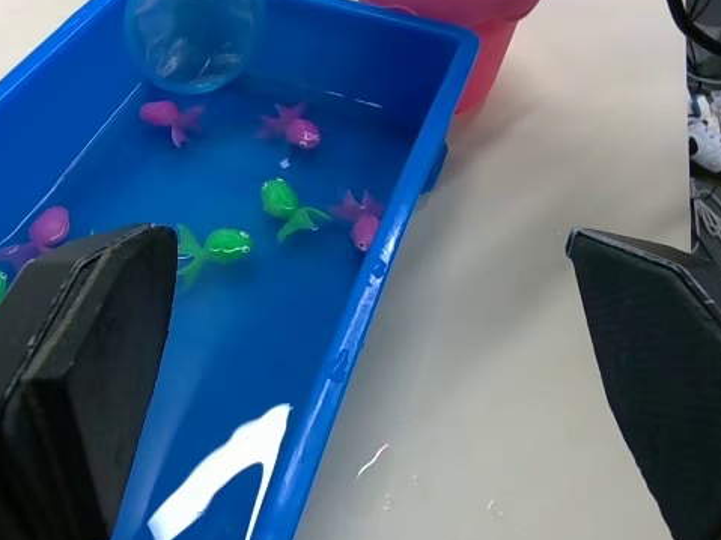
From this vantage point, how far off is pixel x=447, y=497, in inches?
approx. 9.9 inches
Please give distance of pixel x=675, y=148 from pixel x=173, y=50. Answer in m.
approx. 0.324 metres
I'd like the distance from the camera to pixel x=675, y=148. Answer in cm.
approx. 39.6 centimetres
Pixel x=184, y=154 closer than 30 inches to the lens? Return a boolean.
true
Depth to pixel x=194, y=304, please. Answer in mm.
approx. 278 millimetres
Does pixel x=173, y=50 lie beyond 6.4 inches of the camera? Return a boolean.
true
